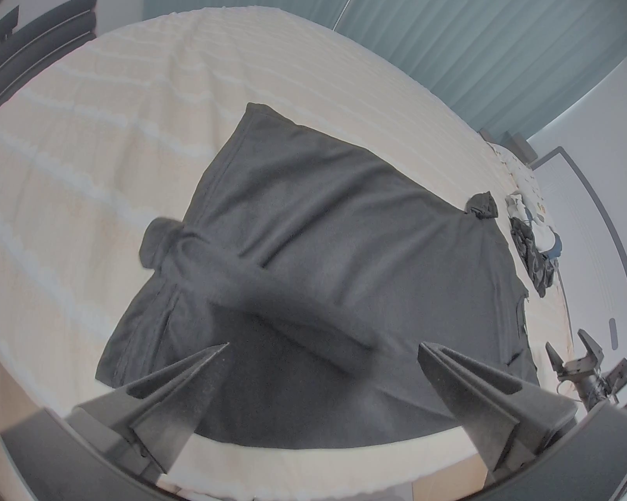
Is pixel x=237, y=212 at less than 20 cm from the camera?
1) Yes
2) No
1) Yes
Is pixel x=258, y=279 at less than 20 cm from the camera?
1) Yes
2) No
1) Yes
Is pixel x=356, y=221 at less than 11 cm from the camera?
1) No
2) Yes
1) No
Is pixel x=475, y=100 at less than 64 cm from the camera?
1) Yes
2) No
2) No
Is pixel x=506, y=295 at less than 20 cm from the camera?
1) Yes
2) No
2) No
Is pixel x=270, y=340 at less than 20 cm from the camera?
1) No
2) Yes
2) Yes
